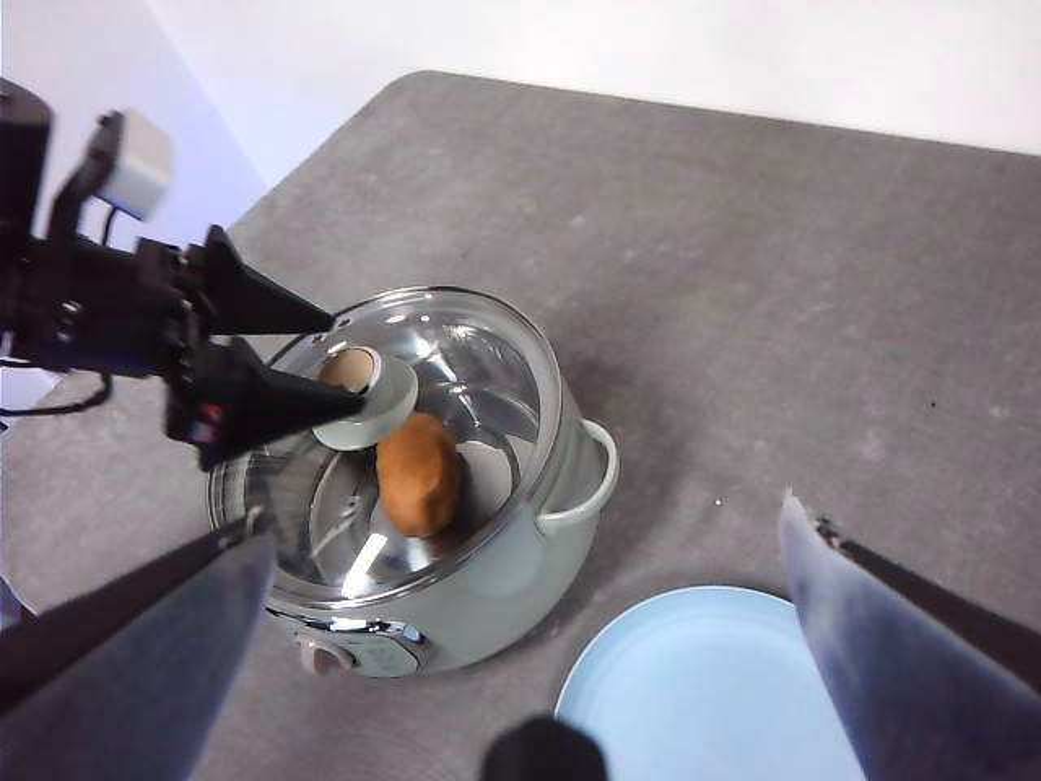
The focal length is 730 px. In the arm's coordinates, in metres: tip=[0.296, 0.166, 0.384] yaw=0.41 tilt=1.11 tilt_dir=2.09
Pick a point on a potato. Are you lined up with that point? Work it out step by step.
Potato: at (423, 475)
Spot straight below the gripper: below the image
Error right in the image: about -0.127 m
Error up in the image: about 0.207 m
Image right, in the arm's axes = (cos(yaw), sin(yaw)) = (cos(0.41), sin(0.41)) = (0.917, 0.399)
Image up, in the arm's axes = (-sin(yaw), cos(yaw)) = (-0.399, 0.917)
Move = error right * image right + error up * image up = -0.127 * (0.917, 0.399) + 0.207 * (-0.399, 0.917) = (-0.199, 0.139) m
Target = tip + move = (0.296, 0.166) + (-0.199, 0.139) = (0.097, 0.305) m
Length of the move = sqrt((-0.199)^2 + 0.139^2) = 0.243 m
Lined up (within 0.02 m)? 0.243 >= 0.02, so no
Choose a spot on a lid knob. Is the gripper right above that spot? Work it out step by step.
Lid knob: at (371, 396)
Spot straight below the gripper: below the image
Error right in the image: about -0.143 m
Error up in the image: about 0.228 m
Image right, in the arm's axes = (cos(yaw), sin(yaw)) = (cos(0.41), sin(0.41)) = (0.917, 0.399)
Image up, in the arm's axes = (-sin(yaw), cos(yaw)) = (-0.399, 0.917)
Move = error right * image right + error up * image up = -0.143 * (0.917, 0.399) + 0.228 * (-0.399, 0.917) = (-0.222, 0.152) m
Target = tip + move = (0.296, 0.166) + (-0.222, 0.152) = (0.074, 0.318) m
Length of the move = sqrt((-0.222)^2 + 0.152^2) = 0.269 m
Lined up (within 0.02 m)? 0.269 >= 0.02, so no
